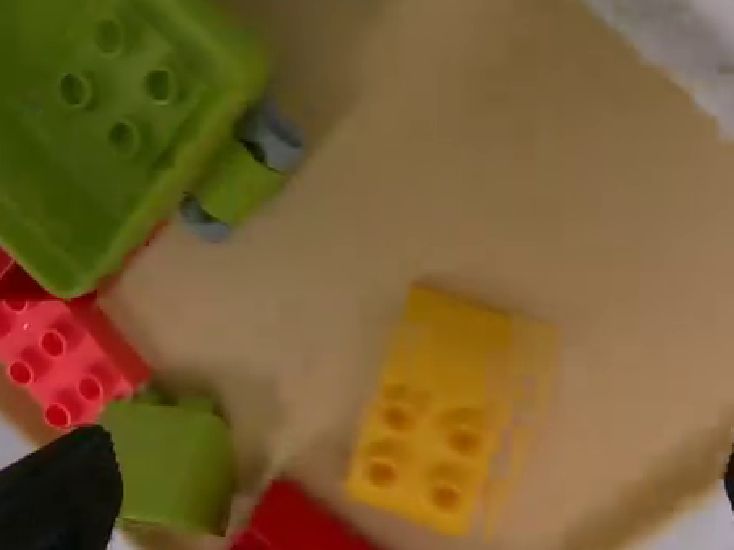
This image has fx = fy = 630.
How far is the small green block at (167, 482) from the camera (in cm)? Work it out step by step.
Actual size ≈ 3.3 cm
Endpoints: (167, 403), (167, 528)
Size in pixels = 528 − 403 = 125 px
Distance = focal length × actual size ÷ size in pixels = 630 × 3.3 ÷ 125 = 16.6 cm
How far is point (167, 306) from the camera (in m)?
0.187
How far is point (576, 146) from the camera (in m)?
0.155
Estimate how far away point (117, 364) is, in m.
0.182
